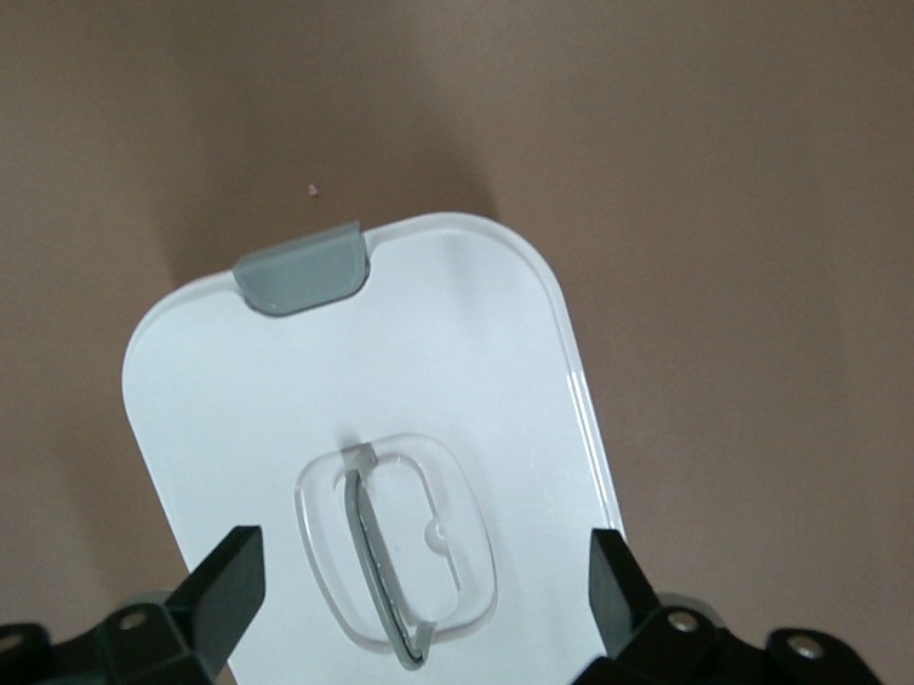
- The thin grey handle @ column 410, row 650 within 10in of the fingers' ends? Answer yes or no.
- Yes.
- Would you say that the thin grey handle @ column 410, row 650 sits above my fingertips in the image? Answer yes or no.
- No.
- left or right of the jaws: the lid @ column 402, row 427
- My answer: left.
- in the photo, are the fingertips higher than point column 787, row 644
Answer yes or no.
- Yes.
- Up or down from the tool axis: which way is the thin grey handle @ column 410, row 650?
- Go down.
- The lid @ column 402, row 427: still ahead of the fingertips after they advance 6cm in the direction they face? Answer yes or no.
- Yes.
